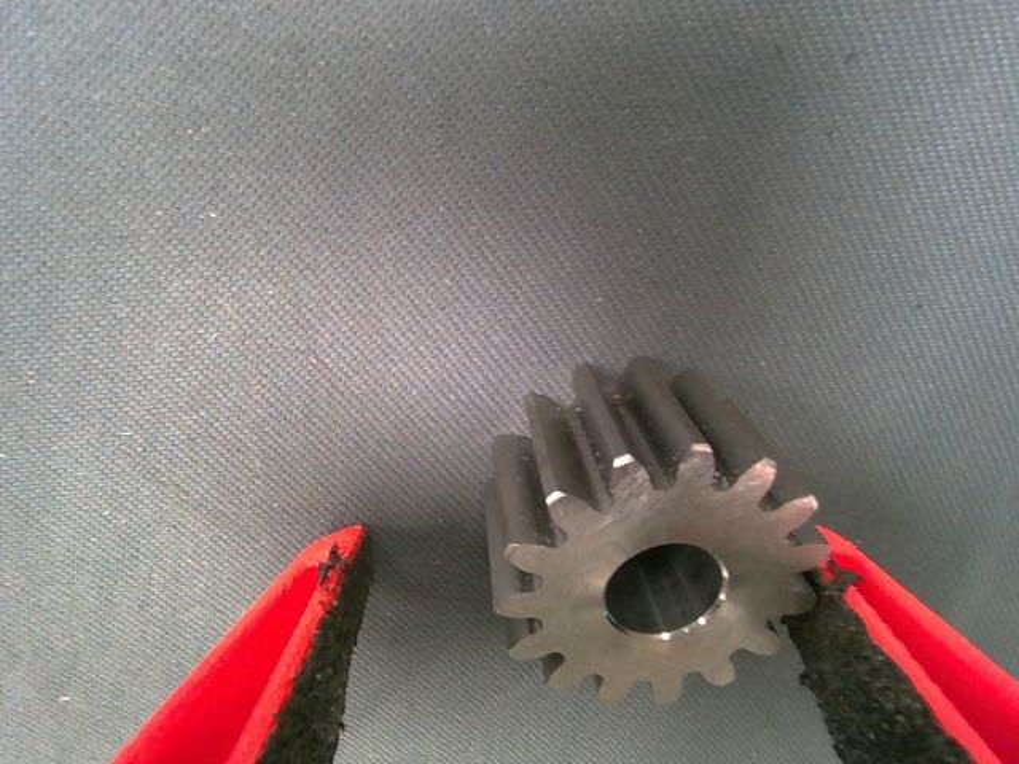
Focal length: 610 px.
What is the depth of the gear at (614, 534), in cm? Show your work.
True size ≈ 4.4 cm
Edges: (502, 437), (747, 650)
Size in pixels = √((747 - 502)² + (650 - 437)²) = 325 px
Depth = focal length × true size / size in pixels = 610 × 4.4 / 325 = 8.3 cm
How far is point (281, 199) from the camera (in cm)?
7.6
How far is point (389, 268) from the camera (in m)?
0.08
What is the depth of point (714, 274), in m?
0.09
